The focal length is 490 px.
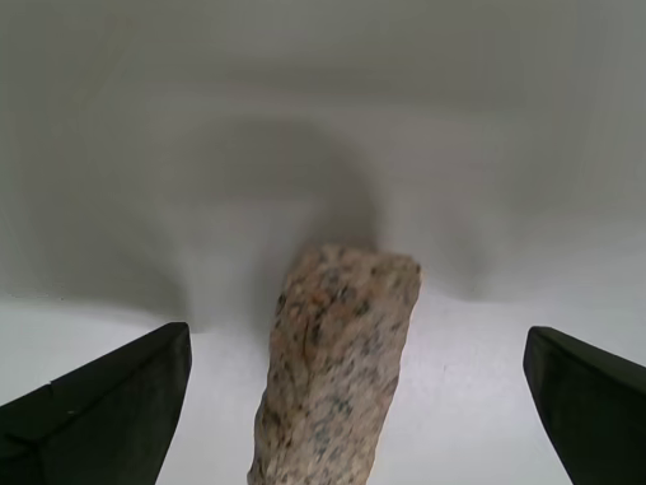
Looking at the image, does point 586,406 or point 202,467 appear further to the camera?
point 202,467

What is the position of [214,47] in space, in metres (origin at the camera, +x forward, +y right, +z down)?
(0.100, -0.022, -0.039)

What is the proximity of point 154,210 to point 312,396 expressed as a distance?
5.6 centimetres

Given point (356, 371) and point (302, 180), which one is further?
point (302, 180)

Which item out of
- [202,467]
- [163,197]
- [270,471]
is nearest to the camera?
[270,471]

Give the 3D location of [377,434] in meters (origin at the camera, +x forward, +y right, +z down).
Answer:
(0.104, 0.012, 0.041)

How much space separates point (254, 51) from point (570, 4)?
6.8 centimetres

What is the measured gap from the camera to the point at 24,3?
94 mm

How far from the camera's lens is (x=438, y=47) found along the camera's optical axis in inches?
4.15

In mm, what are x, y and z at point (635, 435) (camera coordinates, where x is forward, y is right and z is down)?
(74, 48, 29)

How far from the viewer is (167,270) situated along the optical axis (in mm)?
113

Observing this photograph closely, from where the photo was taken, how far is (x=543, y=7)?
106 mm

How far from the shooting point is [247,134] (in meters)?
0.106

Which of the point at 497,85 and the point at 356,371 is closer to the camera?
the point at 356,371

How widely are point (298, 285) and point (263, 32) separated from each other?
53 mm

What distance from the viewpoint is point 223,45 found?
10.0cm

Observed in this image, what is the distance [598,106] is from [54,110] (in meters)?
0.119

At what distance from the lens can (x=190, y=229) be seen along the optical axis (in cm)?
11.1

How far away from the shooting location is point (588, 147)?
116 millimetres

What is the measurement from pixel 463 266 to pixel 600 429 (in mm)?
49

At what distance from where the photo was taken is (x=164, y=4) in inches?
3.81

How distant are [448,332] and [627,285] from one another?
1.92 inches

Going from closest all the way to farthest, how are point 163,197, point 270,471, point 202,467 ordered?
1. point 270,471
2. point 163,197
3. point 202,467
